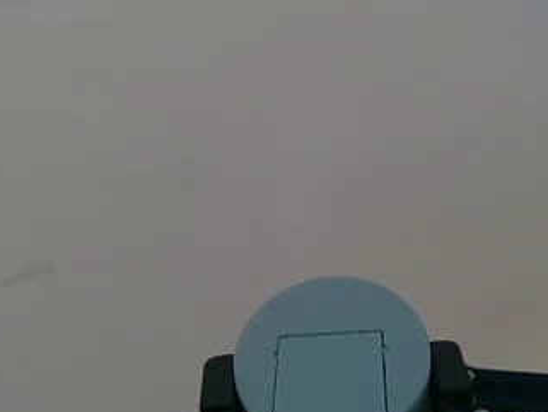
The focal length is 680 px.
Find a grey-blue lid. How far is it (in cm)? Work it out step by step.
Location: (332, 356)
Edge pixels: (236, 382), (427, 382)
Apparent size = 427 - 236 = 191 px
Physical size ≈ 4.9 cm
Distance = focal length · physical size / apparent size = 680 · 4.9 / 191 = 17.4 cm
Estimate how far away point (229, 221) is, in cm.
42.9
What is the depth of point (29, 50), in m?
0.38
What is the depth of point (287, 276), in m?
0.45
